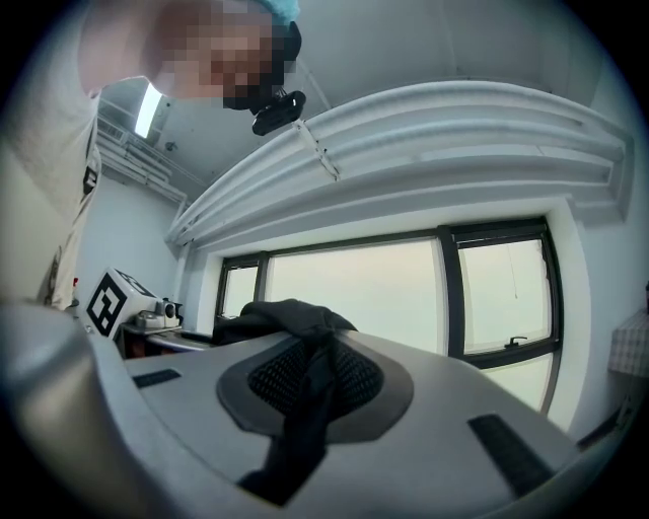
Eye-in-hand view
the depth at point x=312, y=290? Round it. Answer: approximately 132 centimetres
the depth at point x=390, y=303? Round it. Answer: approximately 100 centimetres
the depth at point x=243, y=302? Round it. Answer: approximately 168 centimetres
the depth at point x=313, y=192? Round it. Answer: approximately 112 centimetres
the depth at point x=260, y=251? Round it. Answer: approximately 163 centimetres
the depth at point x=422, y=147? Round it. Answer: approximately 57 centimetres
